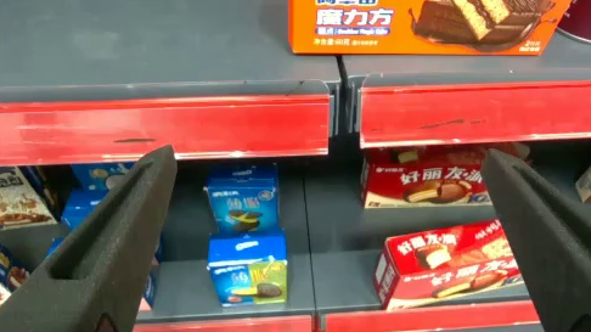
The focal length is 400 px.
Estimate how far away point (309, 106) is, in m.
0.269
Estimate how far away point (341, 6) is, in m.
0.256
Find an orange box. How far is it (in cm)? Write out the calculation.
Pixel: (376, 3)
Endpoints: (290, 4), (568, 4)
Apparent span = 568 - 290 = 278 px
Real span: about 18.3 cm
Depth = focal length * real span / apparent span = 400 * 18.3 / 278 = 26.3 cm
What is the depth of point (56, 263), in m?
0.079
